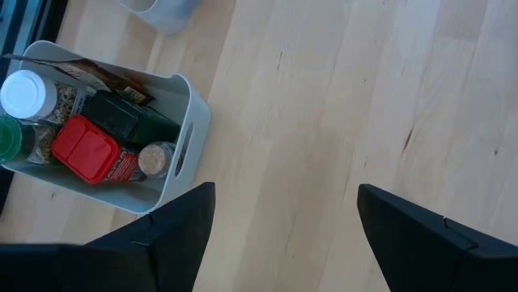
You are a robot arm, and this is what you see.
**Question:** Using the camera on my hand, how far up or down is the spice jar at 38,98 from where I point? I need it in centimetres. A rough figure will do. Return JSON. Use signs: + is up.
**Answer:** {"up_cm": 2}

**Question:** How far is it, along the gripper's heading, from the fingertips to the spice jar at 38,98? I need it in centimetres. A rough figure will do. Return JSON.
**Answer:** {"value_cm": 14}

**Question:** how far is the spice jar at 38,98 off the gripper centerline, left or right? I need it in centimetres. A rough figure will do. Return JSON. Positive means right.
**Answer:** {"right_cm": -21}

